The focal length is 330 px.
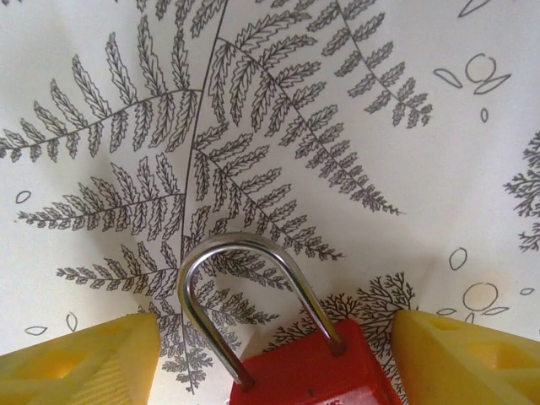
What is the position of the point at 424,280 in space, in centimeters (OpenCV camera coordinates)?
(4.0, 2.1, 8.6)

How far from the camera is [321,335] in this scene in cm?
9.1

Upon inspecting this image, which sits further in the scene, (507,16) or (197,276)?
(197,276)

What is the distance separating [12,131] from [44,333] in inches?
2.39

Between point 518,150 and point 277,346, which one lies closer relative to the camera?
point 518,150

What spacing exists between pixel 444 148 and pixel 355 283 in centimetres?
4.0

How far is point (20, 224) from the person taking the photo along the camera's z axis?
87 millimetres

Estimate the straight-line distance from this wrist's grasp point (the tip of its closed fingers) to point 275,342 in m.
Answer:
0.005

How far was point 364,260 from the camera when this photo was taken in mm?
85

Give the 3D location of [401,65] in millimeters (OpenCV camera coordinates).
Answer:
(27, -29, 69)

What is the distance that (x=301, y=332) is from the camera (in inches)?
3.67

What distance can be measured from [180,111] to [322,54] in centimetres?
3.4

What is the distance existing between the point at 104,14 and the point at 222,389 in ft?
0.347

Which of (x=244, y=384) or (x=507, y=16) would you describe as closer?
(x=507, y=16)

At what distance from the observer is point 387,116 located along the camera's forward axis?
7.3cm

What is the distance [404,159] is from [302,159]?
2.4 centimetres

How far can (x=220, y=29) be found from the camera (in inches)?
2.71

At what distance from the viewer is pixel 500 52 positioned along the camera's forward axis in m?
0.068

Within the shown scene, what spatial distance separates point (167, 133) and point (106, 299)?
5.2 centimetres

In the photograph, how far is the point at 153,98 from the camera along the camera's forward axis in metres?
0.074

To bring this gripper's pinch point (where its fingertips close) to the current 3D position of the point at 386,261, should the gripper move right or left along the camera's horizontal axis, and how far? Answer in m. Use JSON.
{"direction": "right", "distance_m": 0.028}

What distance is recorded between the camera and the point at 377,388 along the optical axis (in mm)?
76

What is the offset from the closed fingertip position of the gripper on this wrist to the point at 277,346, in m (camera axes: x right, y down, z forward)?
(0.000, 0.006, 0.002)

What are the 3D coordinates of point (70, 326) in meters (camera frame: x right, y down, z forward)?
(-0.060, 0.037, 0.097)
